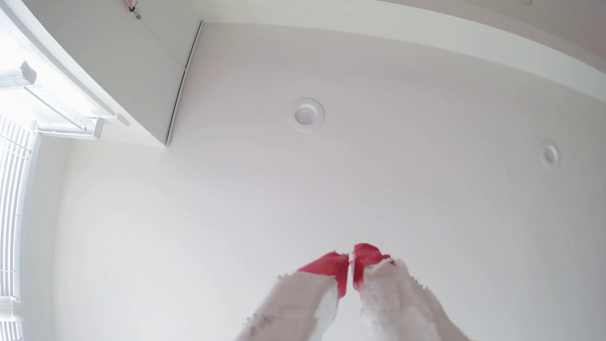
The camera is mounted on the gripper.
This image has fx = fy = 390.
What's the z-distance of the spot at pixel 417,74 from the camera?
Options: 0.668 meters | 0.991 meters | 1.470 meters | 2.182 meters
0.991 meters
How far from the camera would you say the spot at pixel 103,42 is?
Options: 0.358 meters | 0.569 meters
0.569 meters
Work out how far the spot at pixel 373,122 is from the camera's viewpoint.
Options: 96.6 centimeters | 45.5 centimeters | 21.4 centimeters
96.6 centimeters
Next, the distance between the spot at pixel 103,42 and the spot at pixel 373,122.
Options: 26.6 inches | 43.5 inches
26.6 inches
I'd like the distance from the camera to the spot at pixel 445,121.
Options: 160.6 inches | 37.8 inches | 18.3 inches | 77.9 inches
37.8 inches
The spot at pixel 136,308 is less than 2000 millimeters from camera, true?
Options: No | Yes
Yes
